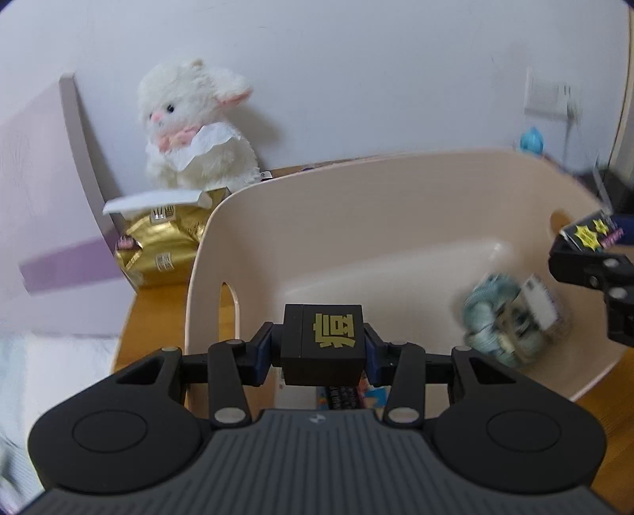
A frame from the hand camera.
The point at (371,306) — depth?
about 0.264m
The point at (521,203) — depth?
about 0.245m
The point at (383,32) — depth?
about 0.332m
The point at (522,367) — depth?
about 0.184m
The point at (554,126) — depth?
about 0.430m
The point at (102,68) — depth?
about 0.302m
